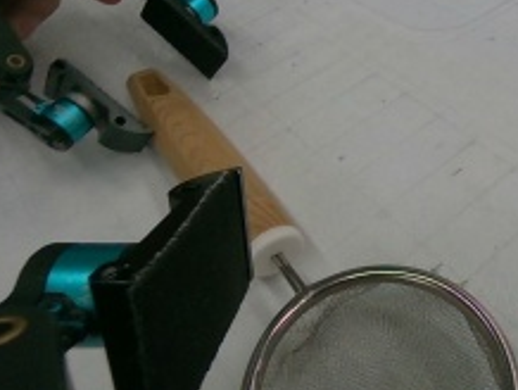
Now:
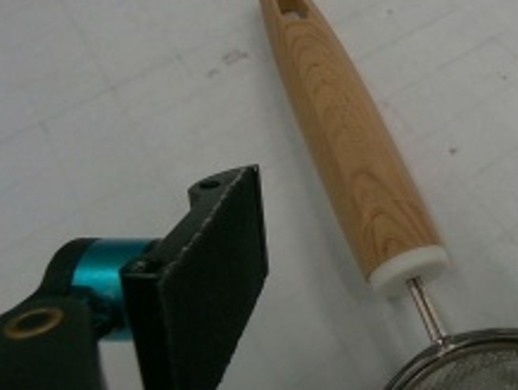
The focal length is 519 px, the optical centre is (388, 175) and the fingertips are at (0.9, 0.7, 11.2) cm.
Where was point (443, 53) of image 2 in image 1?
[334, 89]
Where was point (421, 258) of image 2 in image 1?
[275, 235]
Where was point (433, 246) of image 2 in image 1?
[285, 226]
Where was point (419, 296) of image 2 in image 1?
[285, 268]
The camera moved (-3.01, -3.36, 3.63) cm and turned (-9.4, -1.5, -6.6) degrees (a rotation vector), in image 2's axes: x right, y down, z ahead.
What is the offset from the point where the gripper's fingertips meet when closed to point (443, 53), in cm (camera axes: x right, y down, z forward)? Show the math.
Same point in image 1: (334, 89)
Lens distortion: small
With the camera's turn undone = (334, 89) rotated by (9.4, 1.5, 6.6) degrees = (361, -6)
Shift in x = 361 - 443 = -82 px
Pixels from centre = 361 - 388 = -27 px
Depth = (focal length * move right - pixels from centre * move ahead) / shift = (519 * (-3.01) - (-27) * 3.63) / (-82) = (-1562.19 - (-98.01)) / (-82) = -1464.18 / (-82) = 17.9 cm
Right of the camera = (x - centre x) * depth / focal length = (443 - 388) * 17.9 / 519 = 1.9 cm
Down from the camera = (y - centre y) * depth / focal length = (53 - 175) * 17.9 / 519 = -4.2 cm
Offset = (right, down, depth) - fingertips = (1.9, -4.2, 17.9) - (0.9, 0.7, 11.2) = (1.0, -4.9, 6.7) cm
Between the fingers? no
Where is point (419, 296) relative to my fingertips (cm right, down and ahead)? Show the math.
Same point in image 1: (285, 268)
Lens distortion: small
With the camera's turn undone = (285, 268) rotated by (9.4, 1.5, 6.6) degrees = (295, 170)
Shift in y = 170 - 296 = -126 px
Pixels from centre = 170 - 175 = -5 px
Depth = (focal length * move down - pixels from centre * move ahead) / shift = (519 * (-3.36) - (-5) * 3.63) / (-126) = (-1743.84 - (-18.15)) / (-126) = -1725.69 / (-126) = 13.7 cm
Right of the camera = (x - centre x) * depth / focal length = (419 - 388) * 13.7 / 519 = 0.8 cm
Down from the camera = (y - centre y) * depth / focal length = (296 - 175) * 13.7 / 519 = 3.2 cm
Offset = (right, down, depth) - fingertips = (0.8, 3.2, 13.7) - (0.9, 0.7, 11.2) = (-0.1, 2.5, 2.5) cm
Between the fingers? no
